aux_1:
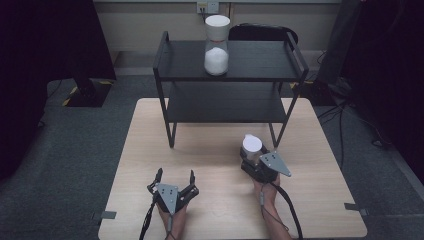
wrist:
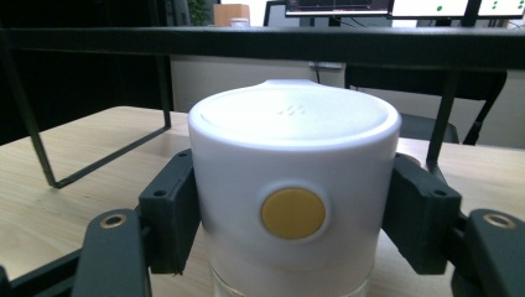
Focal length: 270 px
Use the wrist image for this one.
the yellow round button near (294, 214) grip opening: 1.5 centimeters.
